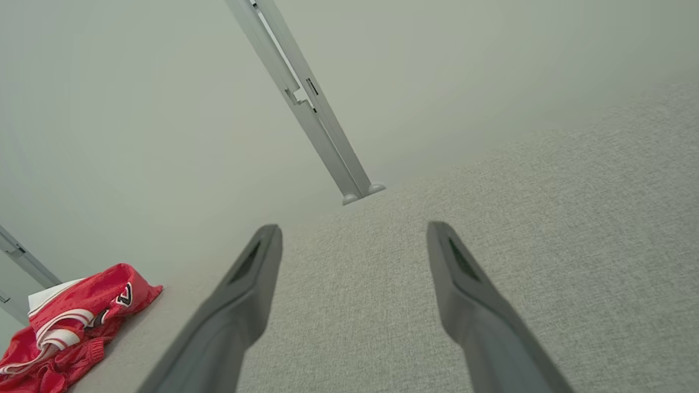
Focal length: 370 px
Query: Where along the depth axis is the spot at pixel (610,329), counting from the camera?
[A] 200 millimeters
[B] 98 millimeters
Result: A
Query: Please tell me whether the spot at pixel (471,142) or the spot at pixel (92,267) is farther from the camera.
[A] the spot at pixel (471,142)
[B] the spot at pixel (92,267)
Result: B
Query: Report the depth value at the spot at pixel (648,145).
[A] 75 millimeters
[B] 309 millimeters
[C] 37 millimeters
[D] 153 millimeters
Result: B
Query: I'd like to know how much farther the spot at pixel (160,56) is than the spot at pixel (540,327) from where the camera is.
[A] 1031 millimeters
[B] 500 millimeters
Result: B
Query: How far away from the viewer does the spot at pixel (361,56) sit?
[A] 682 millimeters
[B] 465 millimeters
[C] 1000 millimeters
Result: A
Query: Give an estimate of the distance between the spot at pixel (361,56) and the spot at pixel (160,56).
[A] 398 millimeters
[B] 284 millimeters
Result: A
